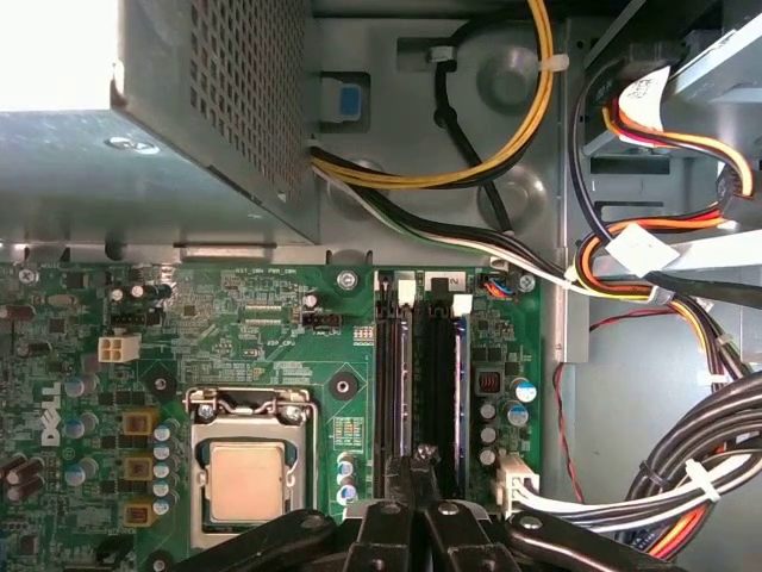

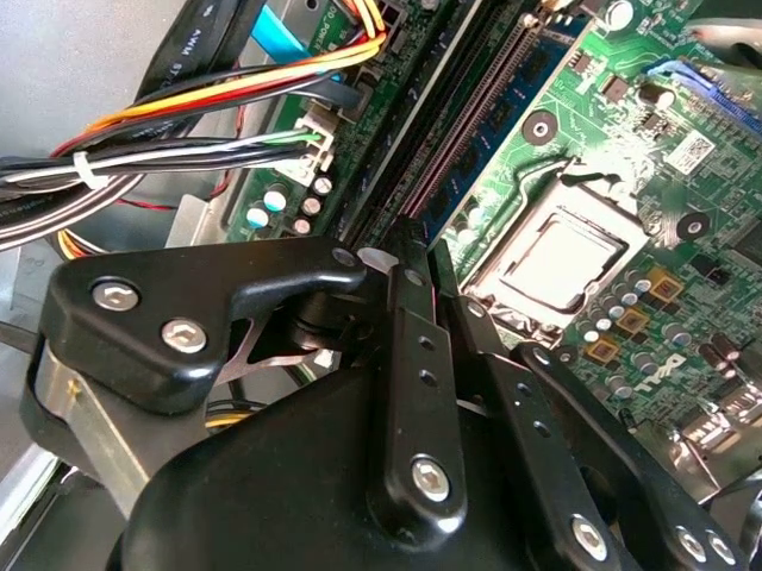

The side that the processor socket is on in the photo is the right.
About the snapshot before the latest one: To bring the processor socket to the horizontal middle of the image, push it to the right.
